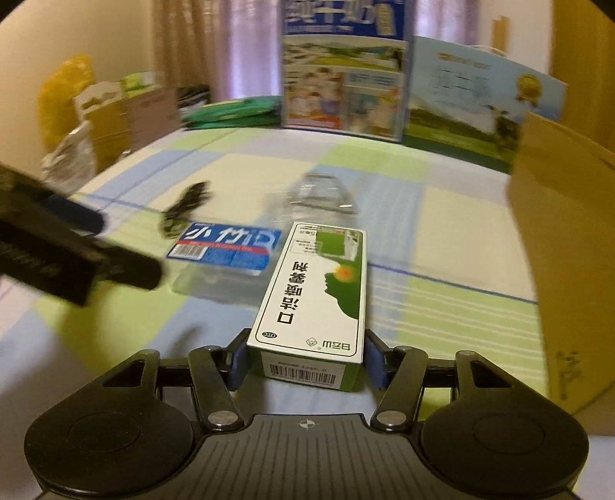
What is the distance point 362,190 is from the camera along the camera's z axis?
0.308m

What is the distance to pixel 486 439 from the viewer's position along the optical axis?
0.044 m

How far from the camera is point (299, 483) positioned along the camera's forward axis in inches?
1.56

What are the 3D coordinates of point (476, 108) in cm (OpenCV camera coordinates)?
(26.5, -24.6, 34.4)

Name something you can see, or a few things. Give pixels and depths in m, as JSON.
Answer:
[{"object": "blue-labelled box", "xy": [227, 246], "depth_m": 0.188}, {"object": "green-and-white carton", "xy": [319, 289], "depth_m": 0.142}]

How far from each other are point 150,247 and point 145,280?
4.86 inches

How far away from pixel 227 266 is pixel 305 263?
0.171 ft

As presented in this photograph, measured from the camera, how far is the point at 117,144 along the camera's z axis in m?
0.892

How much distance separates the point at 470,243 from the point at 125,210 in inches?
14.67

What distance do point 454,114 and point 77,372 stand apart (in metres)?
0.545

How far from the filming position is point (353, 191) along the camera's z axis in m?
0.306

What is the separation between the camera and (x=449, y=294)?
0.193 m

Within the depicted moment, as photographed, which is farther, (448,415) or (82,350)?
(82,350)

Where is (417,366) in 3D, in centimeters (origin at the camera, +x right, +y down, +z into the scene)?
(3.5, 3.2, 8.2)

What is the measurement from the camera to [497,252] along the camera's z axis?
23.0 cm

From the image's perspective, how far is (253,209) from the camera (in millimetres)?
277

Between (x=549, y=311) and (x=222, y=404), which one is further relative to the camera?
(x=549, y=311)

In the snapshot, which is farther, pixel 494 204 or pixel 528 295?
pixel 494 204
